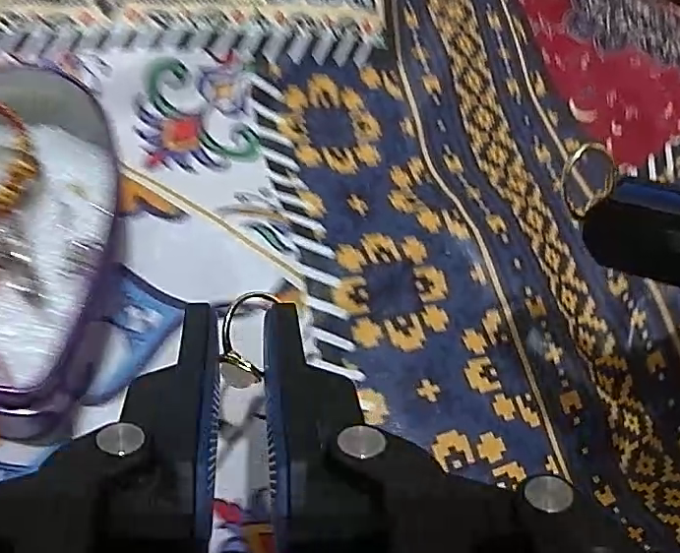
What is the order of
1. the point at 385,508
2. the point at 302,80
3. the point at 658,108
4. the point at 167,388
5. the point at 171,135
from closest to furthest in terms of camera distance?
the point at 385,508
the point at 167,388
the point at 171,135
the point at 302,80
the point at 658,108

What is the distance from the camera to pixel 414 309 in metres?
0.19

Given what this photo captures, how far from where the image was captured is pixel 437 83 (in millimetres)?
243

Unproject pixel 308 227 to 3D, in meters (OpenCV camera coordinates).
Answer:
(-0.010, -0.016, 0.193)

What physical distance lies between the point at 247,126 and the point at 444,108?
8.6cm

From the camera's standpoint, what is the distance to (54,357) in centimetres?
11.7

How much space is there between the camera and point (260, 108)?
21.0 cm

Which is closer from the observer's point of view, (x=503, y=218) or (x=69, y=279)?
(x=69, y=279)

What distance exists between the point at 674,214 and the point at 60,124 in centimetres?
15.6

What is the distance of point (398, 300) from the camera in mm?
191

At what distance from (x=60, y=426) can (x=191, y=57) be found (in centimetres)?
13.2

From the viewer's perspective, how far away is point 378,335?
7.17 inches

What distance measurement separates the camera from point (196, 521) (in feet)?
0.24

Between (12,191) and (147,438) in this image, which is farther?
(12,191)

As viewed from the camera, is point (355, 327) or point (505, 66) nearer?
point (355, 327)

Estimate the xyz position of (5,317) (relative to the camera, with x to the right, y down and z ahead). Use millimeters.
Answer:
(-73, 11, 120)

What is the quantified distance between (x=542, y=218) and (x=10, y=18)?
0.22 meters

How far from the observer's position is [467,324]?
0.20m

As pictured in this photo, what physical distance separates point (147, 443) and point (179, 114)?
144 millimetres

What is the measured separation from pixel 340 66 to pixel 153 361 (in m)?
0.14

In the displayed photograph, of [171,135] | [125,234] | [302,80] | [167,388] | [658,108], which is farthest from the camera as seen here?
[658,108]

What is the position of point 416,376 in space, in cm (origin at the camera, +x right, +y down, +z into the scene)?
(2.3, 3.0, 17.9)

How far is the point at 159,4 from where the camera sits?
0.20 m
